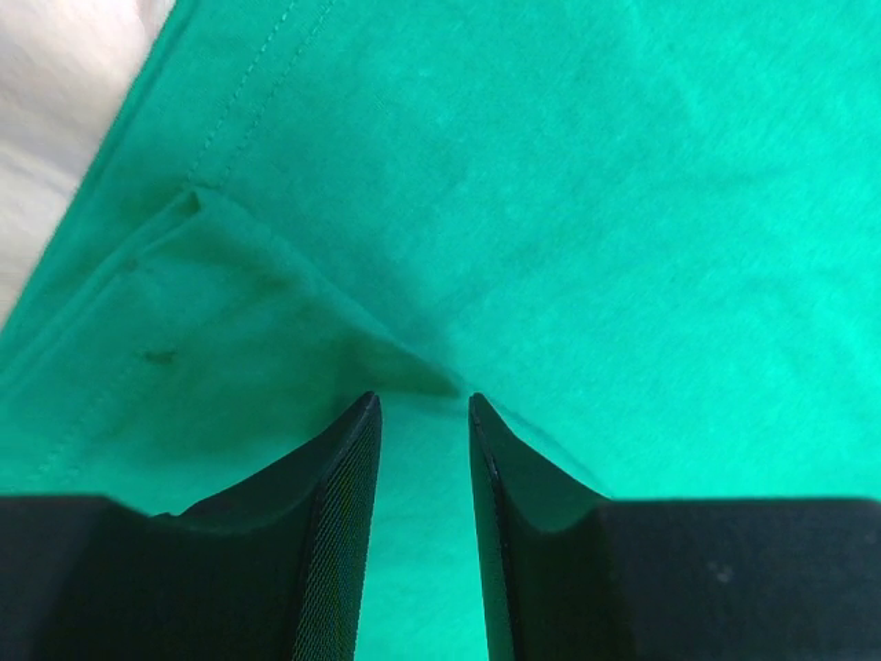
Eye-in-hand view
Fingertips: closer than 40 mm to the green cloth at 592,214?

no

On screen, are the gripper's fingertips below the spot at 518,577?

no

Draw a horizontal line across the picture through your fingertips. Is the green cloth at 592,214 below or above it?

above

